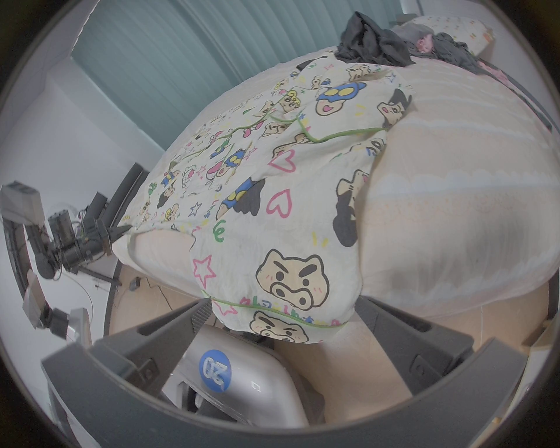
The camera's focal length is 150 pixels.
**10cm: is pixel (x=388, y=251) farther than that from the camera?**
no

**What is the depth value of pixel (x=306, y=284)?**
9.1cm

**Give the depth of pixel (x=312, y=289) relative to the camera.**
9.0cm

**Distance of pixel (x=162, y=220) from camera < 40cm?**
yes

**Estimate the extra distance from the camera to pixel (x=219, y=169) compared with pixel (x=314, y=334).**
9.4cm

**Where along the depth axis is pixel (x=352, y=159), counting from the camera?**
9.5cm

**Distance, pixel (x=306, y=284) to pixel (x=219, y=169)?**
18.5cm

